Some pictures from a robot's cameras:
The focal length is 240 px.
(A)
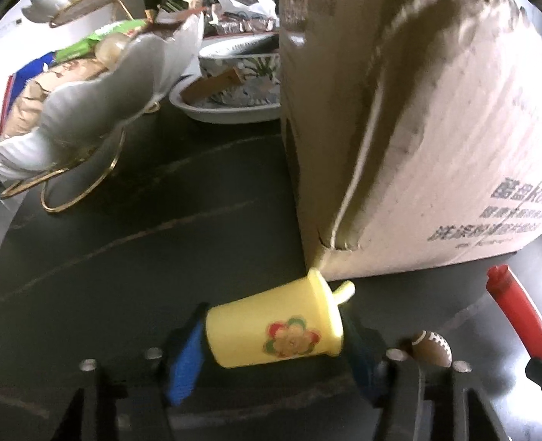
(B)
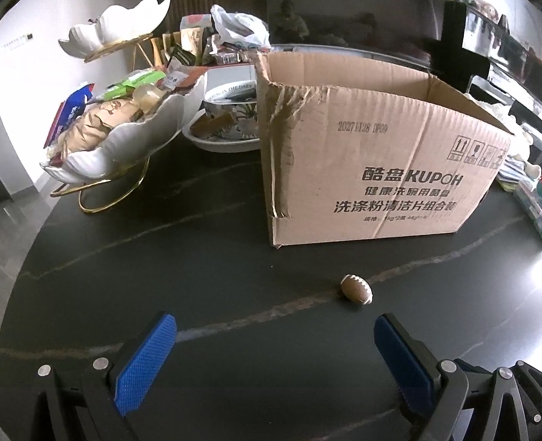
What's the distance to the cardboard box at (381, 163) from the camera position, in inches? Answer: 6.0 inches
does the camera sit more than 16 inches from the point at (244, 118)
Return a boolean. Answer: false
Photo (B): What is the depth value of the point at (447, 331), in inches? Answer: 6.1 inches
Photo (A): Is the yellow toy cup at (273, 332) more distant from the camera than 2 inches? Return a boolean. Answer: true
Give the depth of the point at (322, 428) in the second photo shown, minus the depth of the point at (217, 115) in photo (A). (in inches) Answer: -4.4 inches
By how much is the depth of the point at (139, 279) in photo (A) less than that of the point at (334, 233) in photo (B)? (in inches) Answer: 3.0 inches
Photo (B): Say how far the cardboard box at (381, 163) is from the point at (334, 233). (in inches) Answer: 3.3 inches
